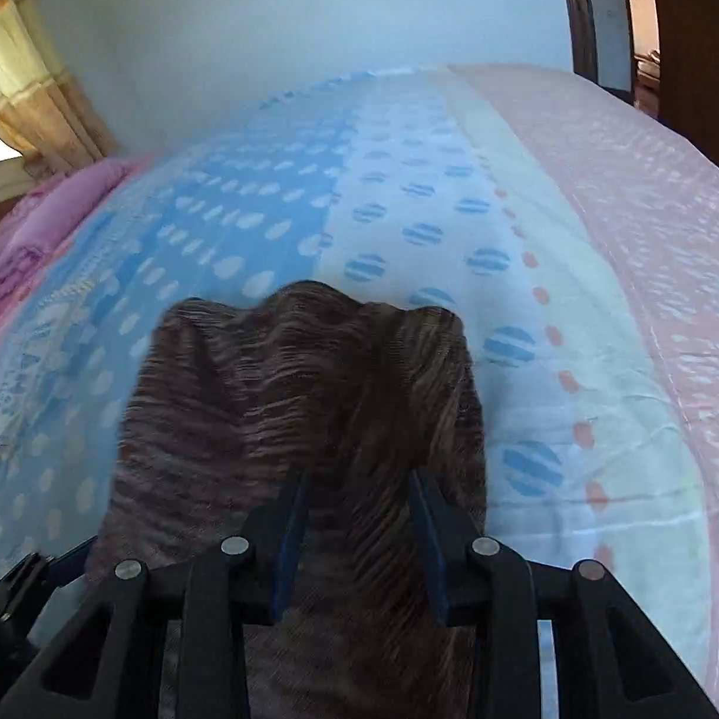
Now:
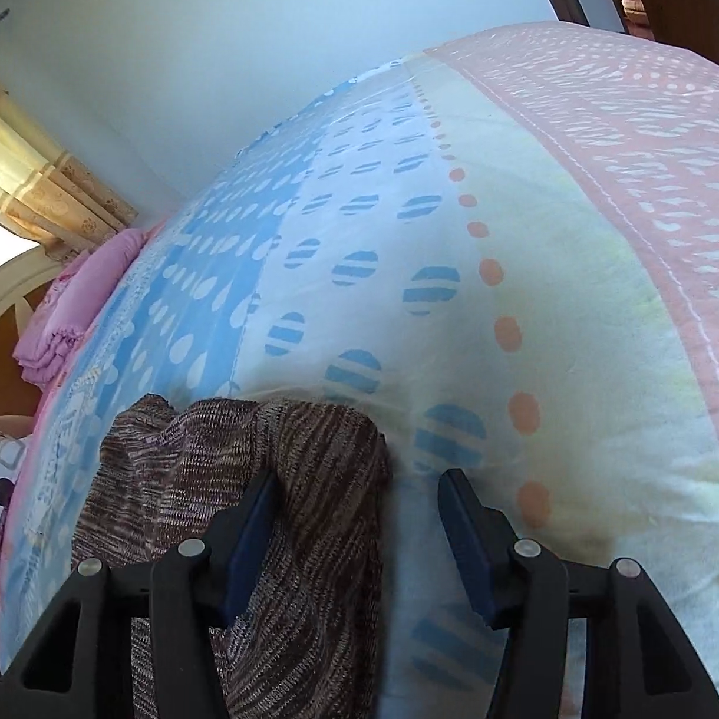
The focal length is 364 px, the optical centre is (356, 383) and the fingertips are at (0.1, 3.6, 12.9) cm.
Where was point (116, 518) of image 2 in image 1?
[186, 397]
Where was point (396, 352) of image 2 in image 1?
[467, 295]
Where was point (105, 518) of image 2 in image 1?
[169, 396]
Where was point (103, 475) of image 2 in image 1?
[161, 356]
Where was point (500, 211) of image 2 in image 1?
[534, 226]
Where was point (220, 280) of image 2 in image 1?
[269, 216]
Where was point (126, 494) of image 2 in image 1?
[198, 374]
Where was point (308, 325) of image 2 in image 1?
[388, 264]
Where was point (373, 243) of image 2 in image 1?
[436, 221]
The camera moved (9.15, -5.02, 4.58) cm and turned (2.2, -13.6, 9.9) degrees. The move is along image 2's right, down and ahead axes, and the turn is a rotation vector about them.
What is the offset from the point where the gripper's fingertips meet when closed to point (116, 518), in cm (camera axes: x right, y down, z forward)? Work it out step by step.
Match in image 1: (186, 397)
Lens distortion: too large to triangulate
Depth by eye ≈ 16.2 cm
Right of the camera ≈ -13.6 cm
Down from the camera ≈ 7.6 cm
From the fingertips = (right, down, depth) - fingertips = (-13.6, 7.6, 16.2) - (0.1, 3.6, 12.9) = (-13.7, 4.0, 3.3) cm
Between the fingers? no
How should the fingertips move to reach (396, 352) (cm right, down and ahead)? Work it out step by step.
Match in image 1: (467, 295)
Lens distortion: small
Corrected for the turn = (467, 295) rotated by (-2.2, 13.6, -9.9) degrees = (551, 274)
Disparity in x = 551 - 396 = 155 px
Pixels from centre = 551 - 356 = 195 px
Depth = (focal length * move right - pixels from centre * move ahead) / disparity = (364 * 9.15 - 195 * 4.58) / 155 = (3330.6 - 893.1) / 155 = 2437.5 / 155 = 15.7 cm
Right of the camera = (x - centre x) * depth / focal length = (396 - 356) * 15.7 / 364 = 1.7 cm
Down from the camera = (y - centre y) * depth / focal length = (352 - 383) * 15.7 / 364 = -1.3 cm
From the fingertips = (right, down, depth) - fingertips = (1.7, -1.3, 15.7) - (0.1, 3.6, 12.9) = (1.6, -4.9, 2.8) cm
Between the fingers? no
